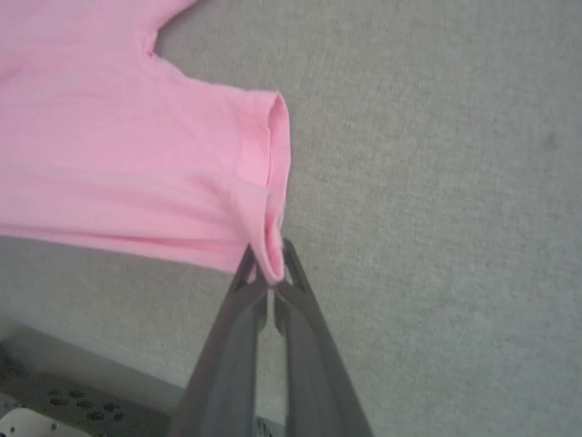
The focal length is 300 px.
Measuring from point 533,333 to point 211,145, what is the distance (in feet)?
0.61

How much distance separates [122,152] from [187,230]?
0.06 metres

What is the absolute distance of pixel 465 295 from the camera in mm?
154

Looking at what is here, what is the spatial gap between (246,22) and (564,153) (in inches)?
7.49

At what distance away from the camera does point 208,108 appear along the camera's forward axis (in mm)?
161

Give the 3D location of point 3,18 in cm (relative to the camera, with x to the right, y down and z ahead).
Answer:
(-19.2, -13.5, 17.2)

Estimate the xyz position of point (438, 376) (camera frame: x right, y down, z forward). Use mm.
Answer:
(72, 77, 152)

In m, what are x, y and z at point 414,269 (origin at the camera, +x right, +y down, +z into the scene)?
(0.061, 0.026, 0.156)

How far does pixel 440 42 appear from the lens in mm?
176

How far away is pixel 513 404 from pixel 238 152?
0.609ft

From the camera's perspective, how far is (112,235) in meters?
0.15

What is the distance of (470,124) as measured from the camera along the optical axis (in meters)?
0.17

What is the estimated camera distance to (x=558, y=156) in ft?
0.55

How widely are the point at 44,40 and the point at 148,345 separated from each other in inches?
7.88

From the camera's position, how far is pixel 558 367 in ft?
0.51

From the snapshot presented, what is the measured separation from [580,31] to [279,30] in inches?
6.99

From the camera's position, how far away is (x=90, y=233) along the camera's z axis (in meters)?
0.15

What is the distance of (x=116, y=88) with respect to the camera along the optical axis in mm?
163
